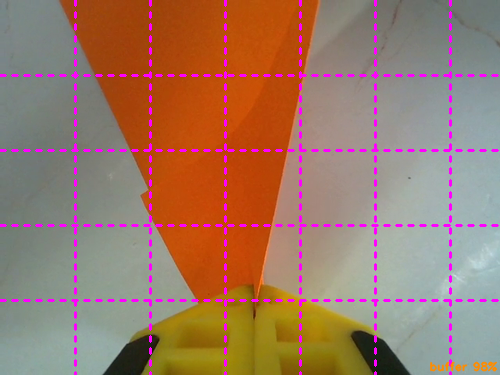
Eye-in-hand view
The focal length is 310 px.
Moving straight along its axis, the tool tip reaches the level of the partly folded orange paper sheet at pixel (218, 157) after 3.4 cm.
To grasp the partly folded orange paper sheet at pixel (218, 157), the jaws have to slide left.
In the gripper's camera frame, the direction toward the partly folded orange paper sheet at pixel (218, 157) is up.
